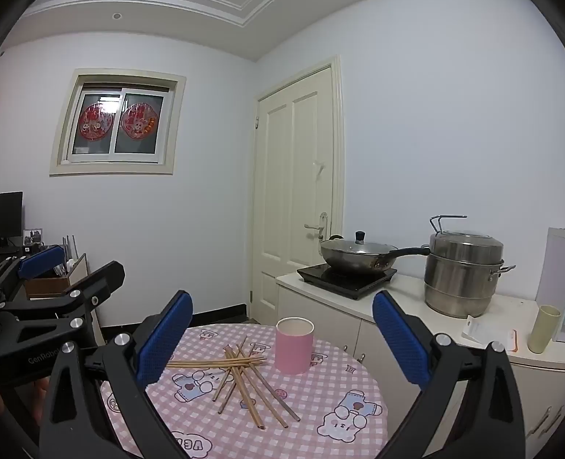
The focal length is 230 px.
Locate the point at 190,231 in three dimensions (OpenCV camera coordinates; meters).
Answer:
(-0.727, 0.014, 1.683)

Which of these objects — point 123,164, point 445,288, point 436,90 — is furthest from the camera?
point 123,164

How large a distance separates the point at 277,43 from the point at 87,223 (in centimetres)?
217.2

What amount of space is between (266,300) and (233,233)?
634 mm

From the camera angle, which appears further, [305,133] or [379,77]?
[305,133]

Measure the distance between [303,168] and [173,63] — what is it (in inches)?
57.46

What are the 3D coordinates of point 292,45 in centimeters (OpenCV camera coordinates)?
(8.6, -154.7, 143.2)

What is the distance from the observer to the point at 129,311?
4.531ft

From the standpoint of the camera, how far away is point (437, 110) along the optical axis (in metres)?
0.743

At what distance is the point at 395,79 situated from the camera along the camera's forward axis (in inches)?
34.21

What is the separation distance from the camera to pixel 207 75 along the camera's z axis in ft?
5.169

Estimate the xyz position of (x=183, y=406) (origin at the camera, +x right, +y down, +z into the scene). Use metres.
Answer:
(-0.179, 0.320, 0.284)

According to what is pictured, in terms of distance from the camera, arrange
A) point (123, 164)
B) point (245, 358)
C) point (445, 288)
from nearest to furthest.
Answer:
point (245, 358), point (445, 288), point (123, 164)

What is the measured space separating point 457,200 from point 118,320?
225.8 cm

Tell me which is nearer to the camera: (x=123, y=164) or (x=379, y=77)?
(x=379, y=77)

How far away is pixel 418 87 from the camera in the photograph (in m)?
0.788

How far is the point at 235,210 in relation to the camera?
1914mm

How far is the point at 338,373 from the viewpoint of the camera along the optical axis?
414 mm

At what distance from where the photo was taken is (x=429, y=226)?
33.10 inches

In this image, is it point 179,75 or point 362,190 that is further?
point 179,75

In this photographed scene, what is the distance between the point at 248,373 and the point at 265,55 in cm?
239.4

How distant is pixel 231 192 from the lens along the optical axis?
1.872 meters

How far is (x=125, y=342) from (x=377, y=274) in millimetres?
826
